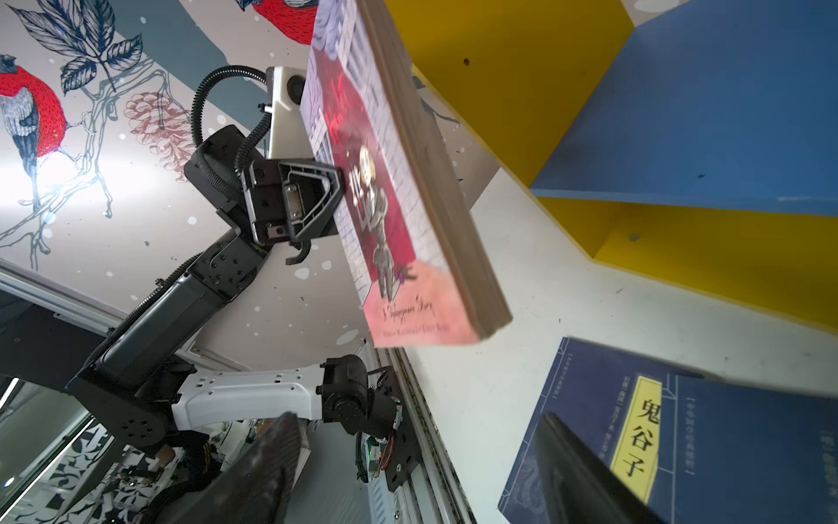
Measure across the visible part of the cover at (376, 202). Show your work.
Actual size ≈ 20.0 cm
Opposite edges: (314, 30), (427, 344)
Size in the image = √((427 - 314)² + (344 - 30)²) = 334 px
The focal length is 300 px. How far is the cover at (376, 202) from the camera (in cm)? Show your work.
Distance = focal length · actual size / size in the image = 300 · 20.0 / 334 = 18.0 cm
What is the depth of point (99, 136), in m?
0.565
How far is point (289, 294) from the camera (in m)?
0.733
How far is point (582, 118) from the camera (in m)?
0.305
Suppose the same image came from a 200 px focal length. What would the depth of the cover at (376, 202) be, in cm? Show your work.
Distance = focal length · actual size / size in the image = 200 · 20.0 / 334 = 12.0 cm
